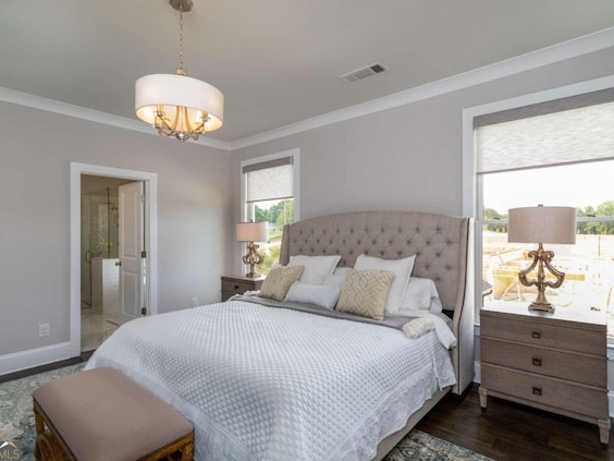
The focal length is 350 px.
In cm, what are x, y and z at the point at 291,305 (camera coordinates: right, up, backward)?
(-14, -64, -299)

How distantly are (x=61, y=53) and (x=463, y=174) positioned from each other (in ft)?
11.1

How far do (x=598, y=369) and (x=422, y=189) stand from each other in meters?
1.85

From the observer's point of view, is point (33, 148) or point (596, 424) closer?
point (596, 424)

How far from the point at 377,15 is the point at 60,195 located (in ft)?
11.4

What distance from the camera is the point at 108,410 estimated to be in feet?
5.26

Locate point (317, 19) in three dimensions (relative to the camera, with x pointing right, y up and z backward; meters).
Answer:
(0.07, 1.36, -2.27)

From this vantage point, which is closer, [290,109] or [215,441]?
[215,441]

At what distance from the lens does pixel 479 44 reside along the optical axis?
8.51 feet

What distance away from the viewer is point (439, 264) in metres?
3.07

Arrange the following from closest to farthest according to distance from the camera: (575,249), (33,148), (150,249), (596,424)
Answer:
(596,424) → (575,249) → (33,148) → (150,249)

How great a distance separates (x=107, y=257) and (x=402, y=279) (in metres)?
5.76

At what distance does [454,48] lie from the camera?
2650 millimetres

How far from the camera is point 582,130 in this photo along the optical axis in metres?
2.63

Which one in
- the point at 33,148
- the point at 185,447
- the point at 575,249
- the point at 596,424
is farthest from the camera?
the point at 33,148

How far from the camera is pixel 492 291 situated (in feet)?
10.2

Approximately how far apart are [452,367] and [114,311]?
5.22 metres

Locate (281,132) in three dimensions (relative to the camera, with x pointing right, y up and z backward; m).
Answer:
(-0.33, 1.27, -4.56)

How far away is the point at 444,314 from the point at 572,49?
2.20 meters

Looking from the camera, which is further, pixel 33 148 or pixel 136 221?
pixel 136 221

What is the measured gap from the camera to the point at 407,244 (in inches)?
129

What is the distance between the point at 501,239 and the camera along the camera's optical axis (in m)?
3.04

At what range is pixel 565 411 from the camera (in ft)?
7.64
